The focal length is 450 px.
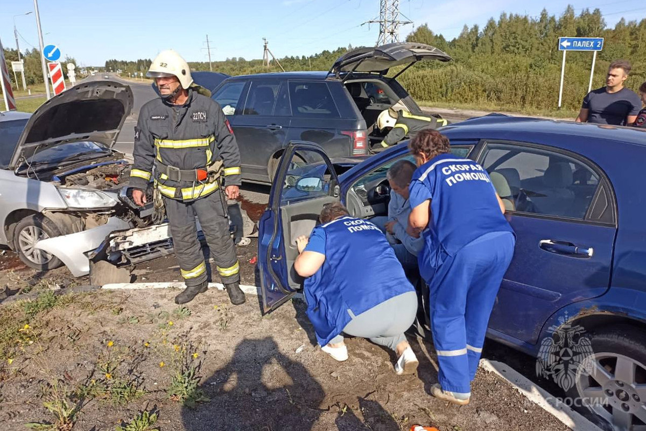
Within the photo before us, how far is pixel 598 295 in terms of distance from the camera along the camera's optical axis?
7.36 ft

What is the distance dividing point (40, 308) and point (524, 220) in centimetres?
364

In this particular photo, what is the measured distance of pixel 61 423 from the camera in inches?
96.2

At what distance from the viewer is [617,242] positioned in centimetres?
220

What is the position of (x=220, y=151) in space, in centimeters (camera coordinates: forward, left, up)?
(372, 84, 52)

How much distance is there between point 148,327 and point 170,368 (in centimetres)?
62

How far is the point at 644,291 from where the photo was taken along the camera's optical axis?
210 centimetres

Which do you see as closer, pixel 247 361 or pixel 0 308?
pixel 247 361

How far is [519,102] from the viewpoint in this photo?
2133 cm

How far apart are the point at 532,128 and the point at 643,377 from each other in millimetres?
1451

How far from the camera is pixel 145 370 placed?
295cm

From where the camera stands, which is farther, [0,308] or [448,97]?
[448,97]

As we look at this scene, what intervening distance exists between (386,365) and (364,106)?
4.86m

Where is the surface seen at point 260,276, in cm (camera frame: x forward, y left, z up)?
(322, 44, -43)

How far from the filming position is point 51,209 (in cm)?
459

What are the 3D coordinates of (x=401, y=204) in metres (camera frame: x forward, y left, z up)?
(3.23, -0.56, 0.07)

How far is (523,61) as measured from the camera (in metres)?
24.2

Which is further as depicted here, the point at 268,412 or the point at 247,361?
the point at 247,361

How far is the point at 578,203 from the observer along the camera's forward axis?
2400 mm

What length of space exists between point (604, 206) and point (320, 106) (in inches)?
172

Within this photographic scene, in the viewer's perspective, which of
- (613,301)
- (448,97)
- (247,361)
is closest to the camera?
(613,301)

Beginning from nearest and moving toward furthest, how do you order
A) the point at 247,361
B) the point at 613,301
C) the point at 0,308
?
the point at 613,301 → the point at 247,361 → the point at 0,308

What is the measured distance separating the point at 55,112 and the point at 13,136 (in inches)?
44.7
